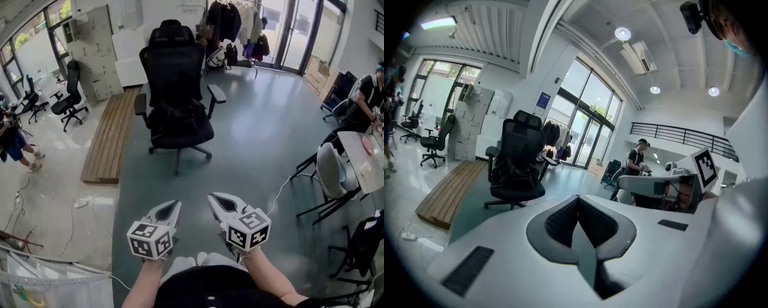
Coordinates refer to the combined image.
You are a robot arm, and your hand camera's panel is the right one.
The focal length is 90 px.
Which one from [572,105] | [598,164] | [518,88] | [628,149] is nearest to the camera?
[518,88]

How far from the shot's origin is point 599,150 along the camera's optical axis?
4688 millimetres

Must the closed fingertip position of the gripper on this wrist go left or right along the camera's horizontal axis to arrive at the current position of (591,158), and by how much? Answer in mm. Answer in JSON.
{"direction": "right", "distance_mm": 694}

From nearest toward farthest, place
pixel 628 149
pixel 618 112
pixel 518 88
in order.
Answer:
pixel 518 88, pixel 618 112, pixel 628 149

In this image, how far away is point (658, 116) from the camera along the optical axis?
158.63 inches

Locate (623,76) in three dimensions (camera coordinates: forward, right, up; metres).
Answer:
(3.314, 2.200, 3.630)

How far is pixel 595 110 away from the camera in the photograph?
12.754ft

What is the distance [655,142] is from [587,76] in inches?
187.80

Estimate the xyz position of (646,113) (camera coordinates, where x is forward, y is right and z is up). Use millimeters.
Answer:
(4600, 4315, 2363)

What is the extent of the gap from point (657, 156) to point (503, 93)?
26.225 feet

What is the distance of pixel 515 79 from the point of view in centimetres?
184.9

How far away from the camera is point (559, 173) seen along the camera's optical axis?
9.388 ft

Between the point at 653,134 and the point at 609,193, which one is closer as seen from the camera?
the point at 609,193

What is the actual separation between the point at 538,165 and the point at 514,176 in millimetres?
2184

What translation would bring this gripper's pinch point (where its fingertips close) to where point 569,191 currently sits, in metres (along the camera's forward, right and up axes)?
(1.880, -0.192, -0.875)

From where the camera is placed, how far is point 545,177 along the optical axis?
7.494 feet

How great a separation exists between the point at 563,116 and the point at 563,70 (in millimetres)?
1625

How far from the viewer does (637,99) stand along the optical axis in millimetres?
4407

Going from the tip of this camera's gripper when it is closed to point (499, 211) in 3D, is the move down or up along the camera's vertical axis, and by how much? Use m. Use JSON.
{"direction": "down", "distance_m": 0.598}

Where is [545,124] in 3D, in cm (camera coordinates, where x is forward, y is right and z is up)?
(269.5, -100.3, 87.1)

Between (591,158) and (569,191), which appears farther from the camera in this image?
(591,158)

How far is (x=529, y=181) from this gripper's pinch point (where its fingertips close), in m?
0.84

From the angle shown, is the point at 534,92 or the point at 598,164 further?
the point at 598,164

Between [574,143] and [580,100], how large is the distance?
1.80 meters

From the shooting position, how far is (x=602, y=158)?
4940 millimetres

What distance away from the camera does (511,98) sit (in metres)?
1.79

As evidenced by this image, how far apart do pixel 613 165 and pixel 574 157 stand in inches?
66.94
